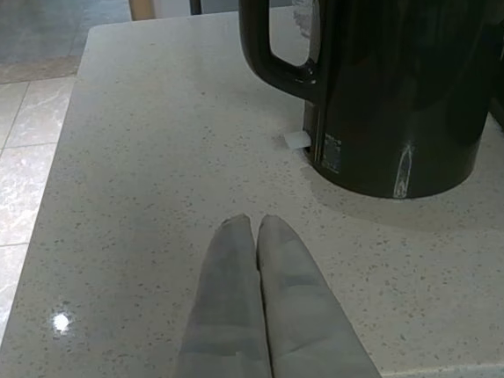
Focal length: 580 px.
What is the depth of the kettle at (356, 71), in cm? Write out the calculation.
True span ~ 16.8 cm
Opposite edges: (252, 71), (498, 71)
Span in pixels = 498 - 252 = 246 px
Depth = focal length * true span / span in pixels = 580 * 16.8 / 246 = 39.6 cm
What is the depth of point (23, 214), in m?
1.932
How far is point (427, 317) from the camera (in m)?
0.358
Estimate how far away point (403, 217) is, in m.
0.430
